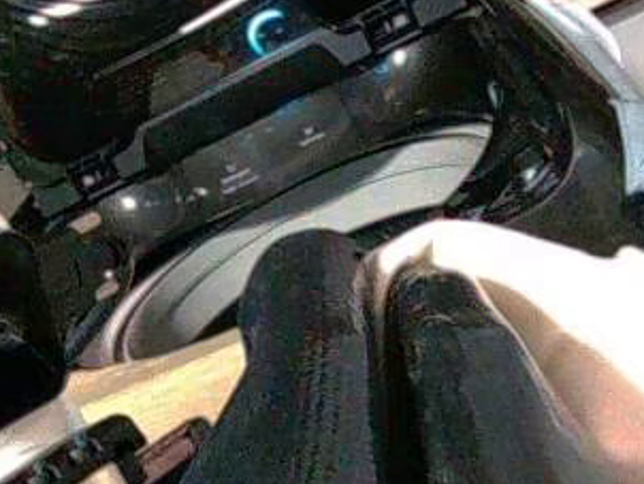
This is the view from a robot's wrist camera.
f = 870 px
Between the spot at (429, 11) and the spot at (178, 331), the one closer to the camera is the spot at (429, 11).
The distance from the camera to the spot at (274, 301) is 3 in.
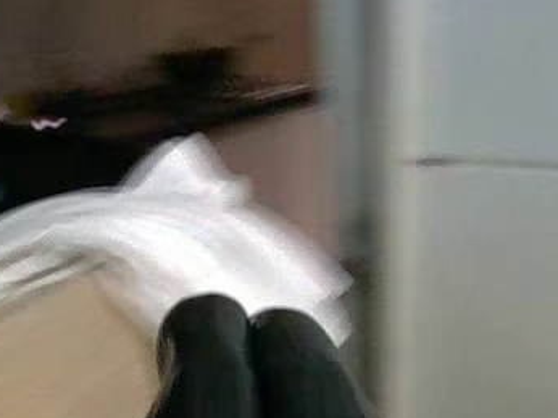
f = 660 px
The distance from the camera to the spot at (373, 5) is 14 in.
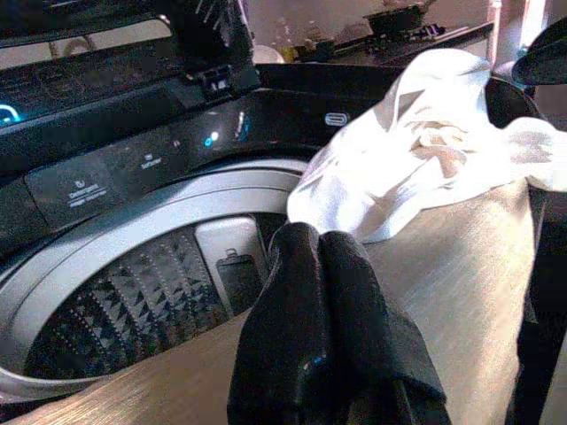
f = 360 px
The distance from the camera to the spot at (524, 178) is 9 in.
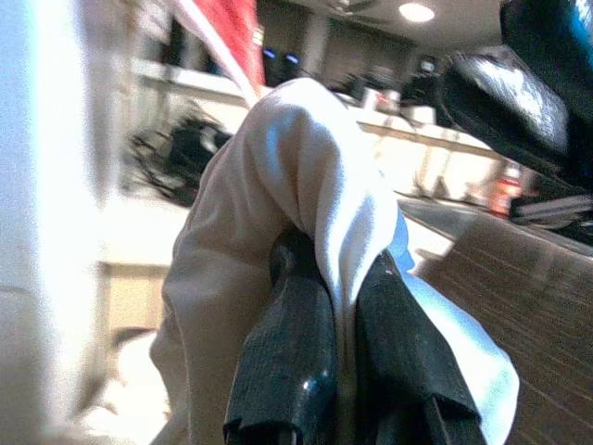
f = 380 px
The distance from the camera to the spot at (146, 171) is 25 in.
